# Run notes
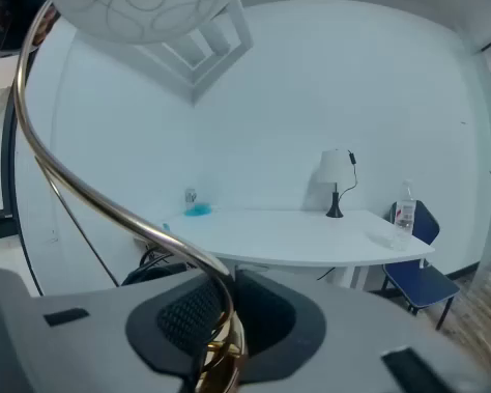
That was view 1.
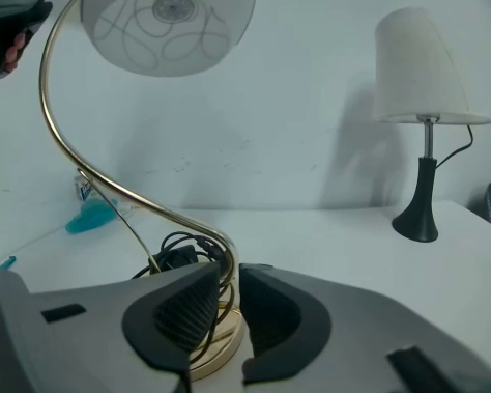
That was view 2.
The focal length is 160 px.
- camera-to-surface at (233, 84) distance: 31cm
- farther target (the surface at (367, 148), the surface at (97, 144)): the surface at (97, 144)
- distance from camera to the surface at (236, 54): 29cm
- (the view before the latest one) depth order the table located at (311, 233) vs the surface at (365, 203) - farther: the surface at (365, 203)
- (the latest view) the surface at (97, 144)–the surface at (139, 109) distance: 27cm
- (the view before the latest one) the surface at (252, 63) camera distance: 91cm
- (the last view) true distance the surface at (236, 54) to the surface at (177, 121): 23cm
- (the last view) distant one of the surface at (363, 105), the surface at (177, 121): the surface at (177, 121)
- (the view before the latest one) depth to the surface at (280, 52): 86cm
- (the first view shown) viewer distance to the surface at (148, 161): 71cm
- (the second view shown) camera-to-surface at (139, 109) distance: 38cm
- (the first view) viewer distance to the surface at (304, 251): 50cm
